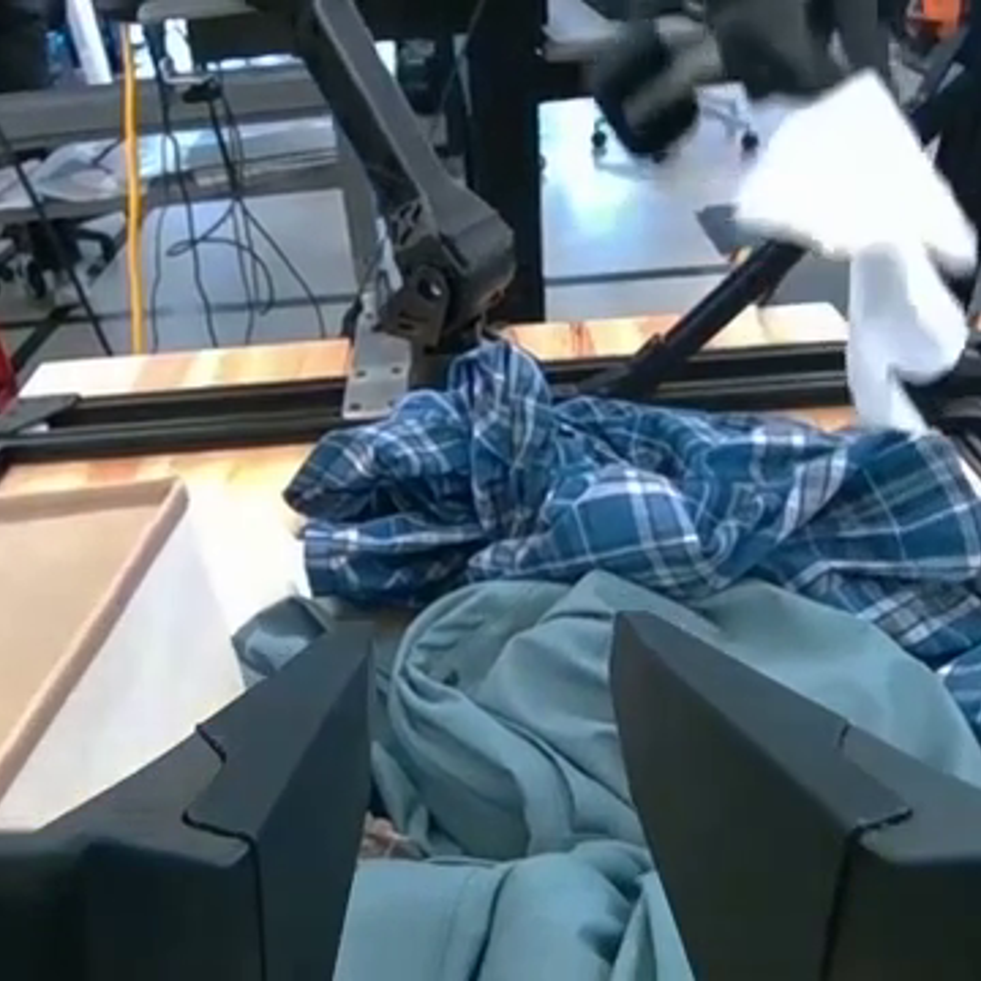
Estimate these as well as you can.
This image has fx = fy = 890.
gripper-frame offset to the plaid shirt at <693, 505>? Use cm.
It's 11.2 cm right, 8.6 cm down and 28.5 cm forward.
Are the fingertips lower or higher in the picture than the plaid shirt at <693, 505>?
In the picture, the fingertips appear lower than the plaid shirt at <693, 505>.
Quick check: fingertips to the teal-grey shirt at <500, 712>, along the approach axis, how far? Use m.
Roughly 0.216 m.
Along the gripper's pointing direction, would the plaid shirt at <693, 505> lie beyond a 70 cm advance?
No.
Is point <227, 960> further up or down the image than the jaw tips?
In the image, point <227, 960> appears further down.
